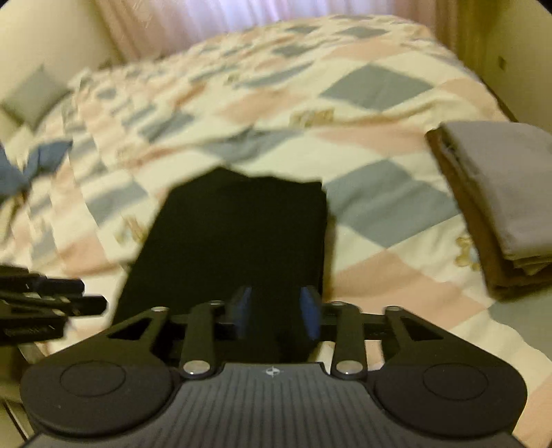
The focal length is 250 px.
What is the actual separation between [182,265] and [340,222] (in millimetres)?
182

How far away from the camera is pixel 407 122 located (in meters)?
0.36

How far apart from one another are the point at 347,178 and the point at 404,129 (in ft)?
0.53

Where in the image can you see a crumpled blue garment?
(49, 156)

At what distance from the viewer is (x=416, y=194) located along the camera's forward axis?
0.28 meters

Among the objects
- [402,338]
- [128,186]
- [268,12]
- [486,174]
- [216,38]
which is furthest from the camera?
[268,12]

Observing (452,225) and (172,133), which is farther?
(172,133)

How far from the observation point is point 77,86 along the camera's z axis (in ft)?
3.79

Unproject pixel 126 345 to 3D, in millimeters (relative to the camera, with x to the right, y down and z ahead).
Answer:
(-42, 32, 60)

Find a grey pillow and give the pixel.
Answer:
(34, 93)

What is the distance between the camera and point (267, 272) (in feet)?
0.77

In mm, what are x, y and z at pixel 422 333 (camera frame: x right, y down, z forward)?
(50, 34, 72)

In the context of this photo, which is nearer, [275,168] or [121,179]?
[275,168]

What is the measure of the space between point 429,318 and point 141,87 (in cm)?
123.3

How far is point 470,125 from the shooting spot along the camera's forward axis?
0.24m

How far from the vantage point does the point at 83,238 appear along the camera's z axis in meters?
0.40

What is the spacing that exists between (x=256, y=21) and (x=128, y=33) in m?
1.12

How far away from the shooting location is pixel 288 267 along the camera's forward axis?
0.767 ft

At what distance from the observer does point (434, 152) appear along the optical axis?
312 mm
